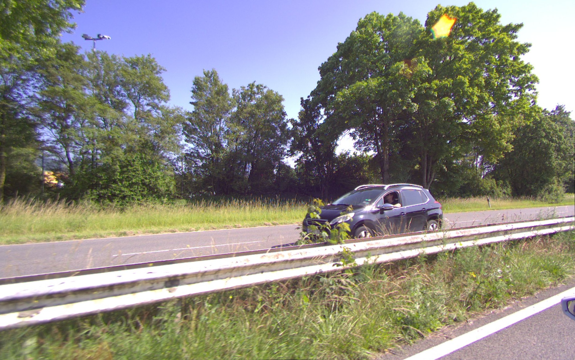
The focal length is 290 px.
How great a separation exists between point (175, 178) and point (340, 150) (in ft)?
68.0

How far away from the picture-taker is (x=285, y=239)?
882 centimetres

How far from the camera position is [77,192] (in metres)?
20.8

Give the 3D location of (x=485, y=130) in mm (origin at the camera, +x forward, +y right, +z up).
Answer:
(26920, 17880, 4555)

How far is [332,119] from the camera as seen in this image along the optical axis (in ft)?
74.4

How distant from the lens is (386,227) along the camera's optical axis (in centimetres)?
531

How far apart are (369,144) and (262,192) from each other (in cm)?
1321

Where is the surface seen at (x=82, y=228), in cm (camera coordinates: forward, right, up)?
(1145, -804, -173)

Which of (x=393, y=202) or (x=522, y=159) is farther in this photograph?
(x=522, y=159)

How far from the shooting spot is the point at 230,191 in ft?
95.6

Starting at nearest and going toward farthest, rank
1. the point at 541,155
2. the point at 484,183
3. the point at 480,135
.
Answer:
the point at 480,135 → the point at 541,155 → the point at 484,183

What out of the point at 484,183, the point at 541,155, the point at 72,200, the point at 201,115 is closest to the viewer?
the point at 72,200

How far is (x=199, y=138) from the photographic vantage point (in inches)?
1071

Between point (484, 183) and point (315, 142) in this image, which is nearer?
point (315, 142)

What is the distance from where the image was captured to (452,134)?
2855 centimetres

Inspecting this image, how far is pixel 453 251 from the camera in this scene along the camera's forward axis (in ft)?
13.0

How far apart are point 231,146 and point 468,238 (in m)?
22.7

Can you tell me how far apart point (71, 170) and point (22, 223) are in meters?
14.0

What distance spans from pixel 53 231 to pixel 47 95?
13.4 meters

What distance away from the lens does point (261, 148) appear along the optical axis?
2500 centimetres

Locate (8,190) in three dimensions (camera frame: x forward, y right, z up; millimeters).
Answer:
(24206, -23053, -690)

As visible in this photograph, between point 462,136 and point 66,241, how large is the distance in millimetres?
31484

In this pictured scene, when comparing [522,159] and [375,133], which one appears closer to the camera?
[375,133]
